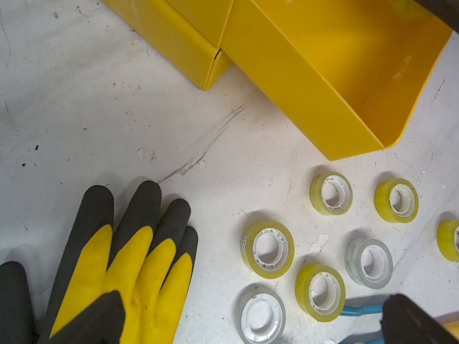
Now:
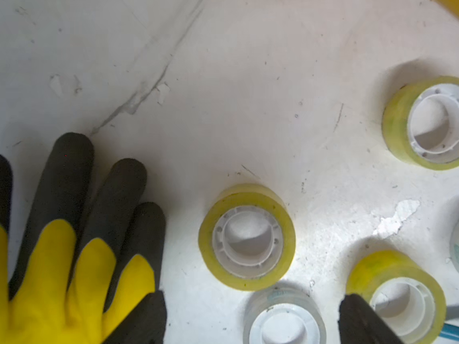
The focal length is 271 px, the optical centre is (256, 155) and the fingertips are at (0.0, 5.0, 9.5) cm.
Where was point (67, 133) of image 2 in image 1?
[147, 180]
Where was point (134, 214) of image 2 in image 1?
[186, 228]
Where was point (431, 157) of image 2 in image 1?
[332, 210]
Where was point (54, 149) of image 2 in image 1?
[139, 188]
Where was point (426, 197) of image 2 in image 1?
[331, 233]
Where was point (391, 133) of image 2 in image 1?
[314, 197]
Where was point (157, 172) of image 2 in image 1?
[195, 207]
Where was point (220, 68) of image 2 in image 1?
[233, 156]
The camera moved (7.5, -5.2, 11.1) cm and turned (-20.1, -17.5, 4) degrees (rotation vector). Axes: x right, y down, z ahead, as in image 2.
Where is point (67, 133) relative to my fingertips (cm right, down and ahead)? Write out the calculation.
In image 1: (147, 180)
Lens distortion: small
Corrected for the turn = (147, 180) rotated by (20.1, 17.5, -4) degrees = (233, 89)
Disparity in x = 233 − 67 = 166 px
Pixels from centre = 233 − 256 = -23 px
Depth = (focal length × move right − pixels from centre × move ahead) ÷ disparity = (271 × 7.5 − (-23) × 11.1) ÷ 166 = (2032.5 − (-255.3)) ÷ 166 = 2287.8 ÷ 166 = 13.8 cm
Right of the camera = (x − centre x) × depth ÷ focal length = (67 − 256) × 13.8 ÷ 271 = -9.6 cm
Down from the camera = (y − centre y) × depth ÷ focal length = (133 − 155) × 13.8 ÷ 271 = -1.1 cm
Offset = (right, down, depth) − fingertips = (-9.6, -1.1, 13.8) − (0.0, 5.0, 9.5) = (-9.6, -6.1, 4.3) cm
Would the fingertips close on that exact spot? no
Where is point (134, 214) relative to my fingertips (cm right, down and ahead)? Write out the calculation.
In image 1: (186, 228)
Lens distortion: small
Corrected for the turn = (186, 228) rotated by (20.1, 17.5, -4) degrees = (274, 131)
Disparity in x = 274 − 134 = 140 px
Pixels from centre = 274 − 256 = 18 px
Depth = (focal length × move right − pixels from centre × move ahead) ÷ disparity = (271 × 7.5 − 18 × 11.1) ÷ 140 = (2032.5 − 199.8) ÷ 140 = 1832.7 ÷ 140 = 13.1 cm
Right of the camera ≈ -5.9 cm
Down from the camera ≈ 2.6 cm
Offset = (right, down, depth) − fingertips = (-5.9, 2.6, 13.1) − (0.0, 5.0, 9.5) = (-5.9, -2.4, 3.6) cm
Would the fingertips close on that exact spot? no
